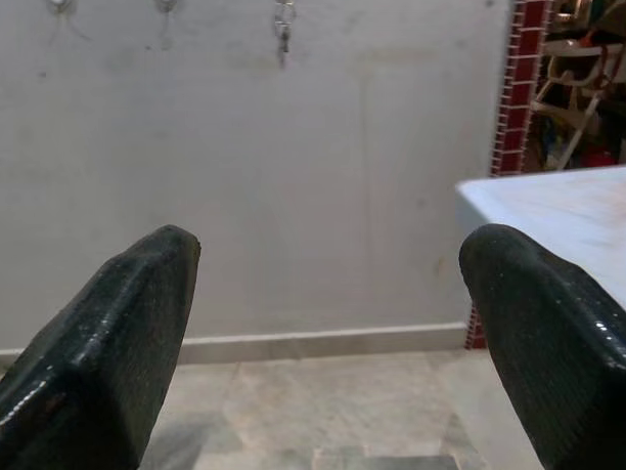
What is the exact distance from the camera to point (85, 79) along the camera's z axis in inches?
34.62

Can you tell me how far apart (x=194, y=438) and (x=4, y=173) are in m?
0.79

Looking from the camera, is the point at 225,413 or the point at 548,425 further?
the point at 225,413

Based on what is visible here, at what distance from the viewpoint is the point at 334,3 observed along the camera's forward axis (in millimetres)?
837

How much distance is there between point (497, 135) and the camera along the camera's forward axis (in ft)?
3.06

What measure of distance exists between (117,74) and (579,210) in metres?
0.89

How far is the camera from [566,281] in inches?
2.79

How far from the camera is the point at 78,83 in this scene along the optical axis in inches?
34.72

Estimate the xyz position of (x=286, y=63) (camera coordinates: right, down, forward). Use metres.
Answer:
(-0.057, -0.368, 0.881)

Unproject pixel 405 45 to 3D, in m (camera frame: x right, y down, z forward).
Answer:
(0.195, -0.402, 0.869)

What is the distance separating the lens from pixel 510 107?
2.952ft

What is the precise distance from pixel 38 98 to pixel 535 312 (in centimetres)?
109.1

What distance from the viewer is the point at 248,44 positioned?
2.835ft

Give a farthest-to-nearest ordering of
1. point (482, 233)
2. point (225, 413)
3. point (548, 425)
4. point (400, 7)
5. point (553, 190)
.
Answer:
point (225, 413)
point (400, 7)
point (553, 190)
point (482, 233)
point (548, 425)

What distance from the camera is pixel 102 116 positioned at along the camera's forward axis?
91.2 cm

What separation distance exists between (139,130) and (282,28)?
392mm

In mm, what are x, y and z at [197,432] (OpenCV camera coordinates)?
(-290, 495, 1040)

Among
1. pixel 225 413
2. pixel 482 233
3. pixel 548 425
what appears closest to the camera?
pixel 548 425

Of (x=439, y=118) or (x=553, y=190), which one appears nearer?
(x=553, y=190)

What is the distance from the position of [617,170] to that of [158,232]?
20.83 inches

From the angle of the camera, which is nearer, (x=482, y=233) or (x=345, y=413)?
(x=482, y=233)

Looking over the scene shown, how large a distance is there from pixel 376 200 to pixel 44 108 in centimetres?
78.7

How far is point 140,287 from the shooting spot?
0.07 metres
